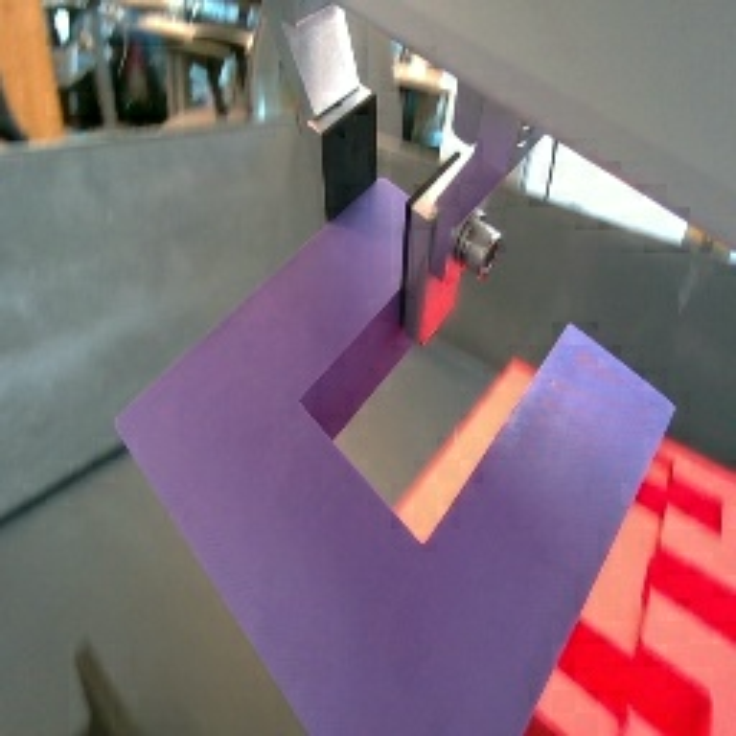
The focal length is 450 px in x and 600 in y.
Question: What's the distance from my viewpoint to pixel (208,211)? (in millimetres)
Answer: 471 mm

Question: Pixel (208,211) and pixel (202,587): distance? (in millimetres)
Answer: 299 mm

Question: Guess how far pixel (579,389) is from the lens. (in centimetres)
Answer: 11.0 cm

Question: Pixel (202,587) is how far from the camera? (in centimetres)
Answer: 28.9 cm

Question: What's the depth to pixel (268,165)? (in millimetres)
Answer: 541 mm

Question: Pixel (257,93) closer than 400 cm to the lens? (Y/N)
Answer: Y

